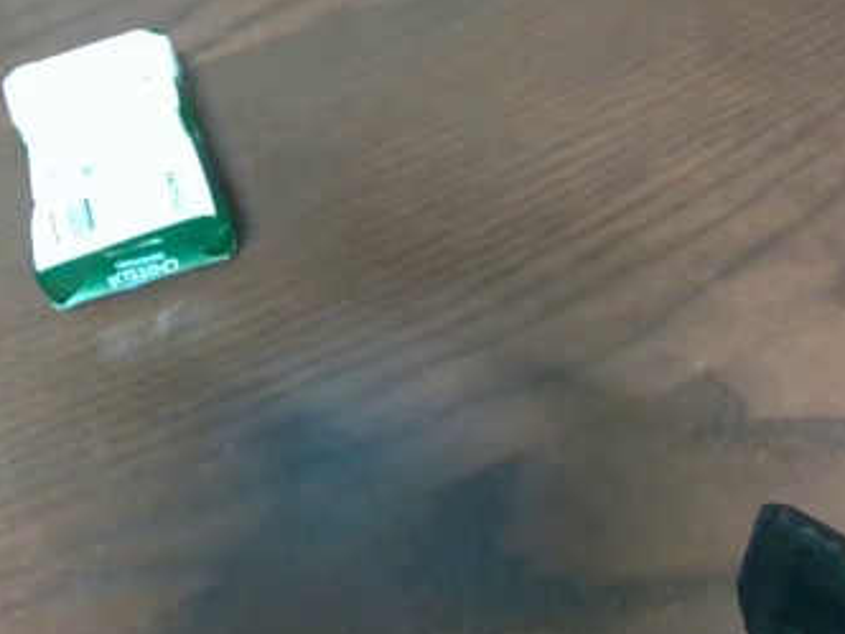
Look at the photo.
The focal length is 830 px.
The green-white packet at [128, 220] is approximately 52 mm in width.
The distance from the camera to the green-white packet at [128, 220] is 234 mm.
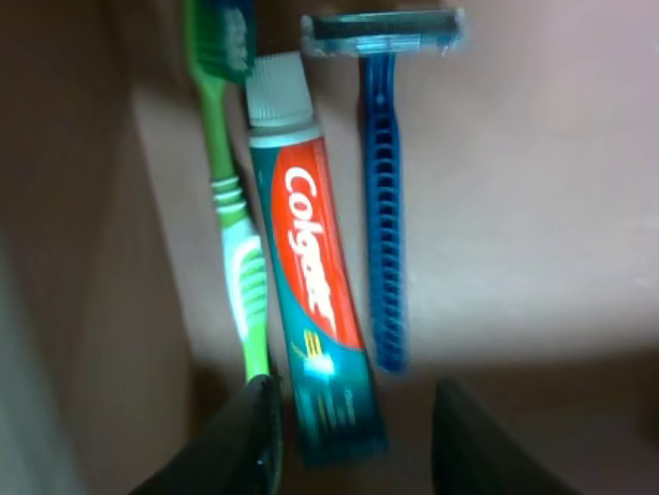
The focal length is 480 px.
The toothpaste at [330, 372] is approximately 22 mm in width.
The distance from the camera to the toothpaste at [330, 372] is 166 mm.
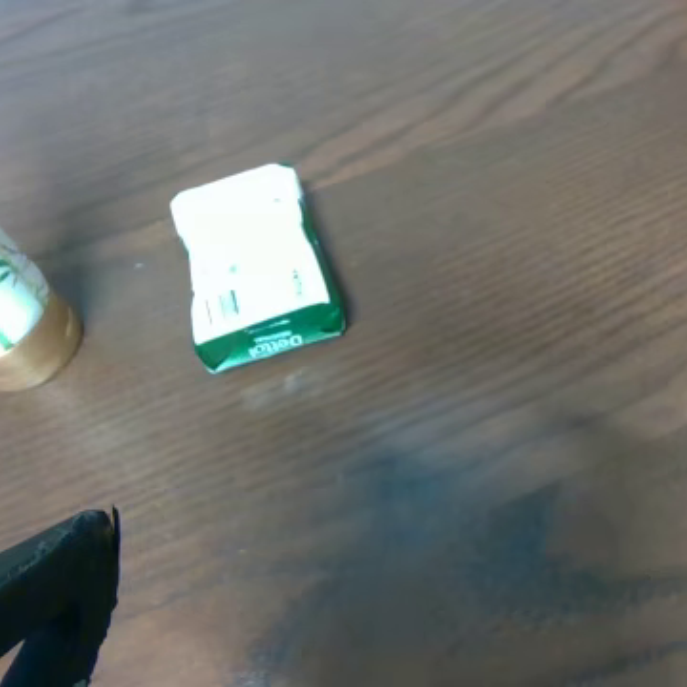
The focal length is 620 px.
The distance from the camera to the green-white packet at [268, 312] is 233 mm.
